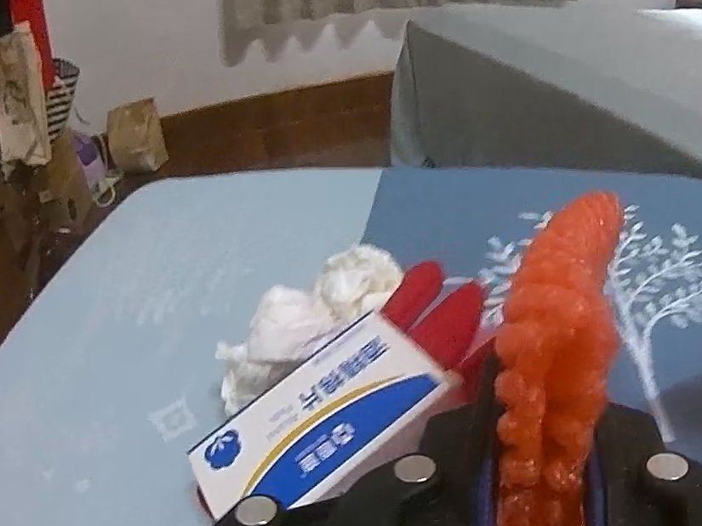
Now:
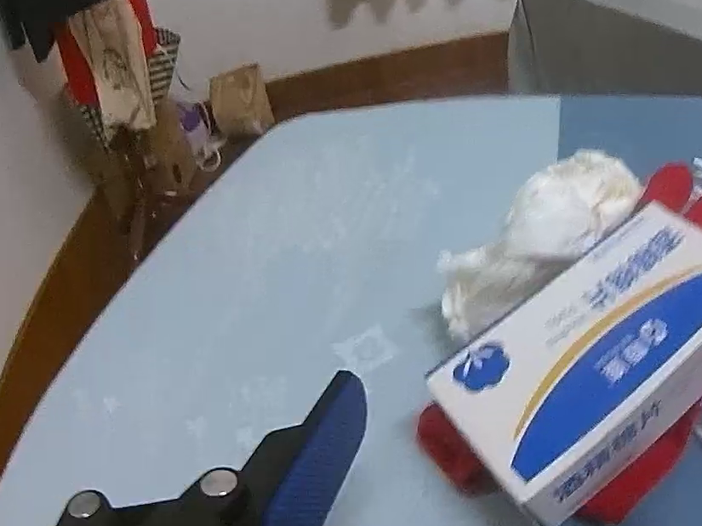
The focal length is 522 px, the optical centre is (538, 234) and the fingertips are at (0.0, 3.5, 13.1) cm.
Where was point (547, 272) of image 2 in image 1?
[281, 372]
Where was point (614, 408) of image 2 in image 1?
[304, 495]
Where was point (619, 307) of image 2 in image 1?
[321, 410]
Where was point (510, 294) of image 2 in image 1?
[255, 387]
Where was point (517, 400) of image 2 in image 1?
[241, 481]
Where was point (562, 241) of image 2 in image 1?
[290, 348]
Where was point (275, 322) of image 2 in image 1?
[109, 388]
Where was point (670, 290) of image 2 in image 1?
[361, 398]
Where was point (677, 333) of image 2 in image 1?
[360, 437]
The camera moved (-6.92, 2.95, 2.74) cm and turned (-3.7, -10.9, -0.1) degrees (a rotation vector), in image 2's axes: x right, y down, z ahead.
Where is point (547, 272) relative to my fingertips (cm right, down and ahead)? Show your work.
Match in image 1: (281, 372)
Lens distortion: too large to triangulate
Depth ≈ 17.4 cm
Right of the camera = (x − centre x) × depth ÷ focal length = (547 − 538) × 17.4 ÷ 522 = 0.3 cm
Down from the camera = (y − centre y) × depth ÷ focal length = (272 − 234) × 17.4 ÷ 522 = 1.3 cm
From the fingertips = (right, down, depth) − fingertips = (0.3, 1.3, 17.4) − (0.0, 3.5, 13.1) = (0.3, -2.2, 4.3) cm
Between the fingers? no
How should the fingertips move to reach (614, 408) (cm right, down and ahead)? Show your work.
Match in image 1: (304, 495)
Lens distortion: too large to triangulate
Depth ≈ 13.4 cm
Right of the camera ≈ 2.0 cm
Down from the camera ≈ 4.7 cm
From the fingertips = (right, down, depth) − fingertips = (2.0, 4.7, 13.4) − (0.0, 3.5, 13.1) = (2.0, 1.2, 0.3) cm
Between the fingers? maybe
